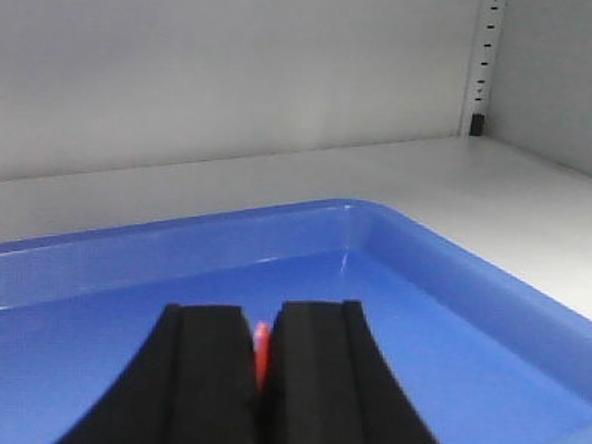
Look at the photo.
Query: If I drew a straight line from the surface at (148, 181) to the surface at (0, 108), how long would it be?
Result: 5.0 inches.
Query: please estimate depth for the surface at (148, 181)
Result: 23.7 inches.
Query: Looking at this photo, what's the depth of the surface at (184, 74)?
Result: 24.7 inches.
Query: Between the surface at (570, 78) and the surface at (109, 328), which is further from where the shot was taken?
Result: The surface at (570, 78).
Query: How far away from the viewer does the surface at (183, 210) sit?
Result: 21.8 inches.
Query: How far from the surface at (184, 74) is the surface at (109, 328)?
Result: 11.6 inches.
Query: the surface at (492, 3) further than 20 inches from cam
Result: Yes.
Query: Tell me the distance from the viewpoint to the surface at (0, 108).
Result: 22.1 inches.
